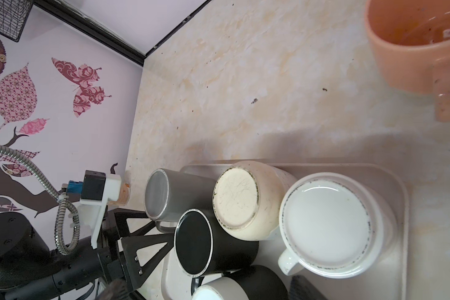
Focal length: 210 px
If the orange mug at (432, 53) and the white mug at (338, 223) swapped places, which way would the white mug at (338, 223) have to move across the image, left or right? -> Right.
If you cut the photo vertically between the orange mug at (432, 53) and the white mug at (338, 223), would the white mug at (338, 223) be on the left-hand piece? -> Yes.
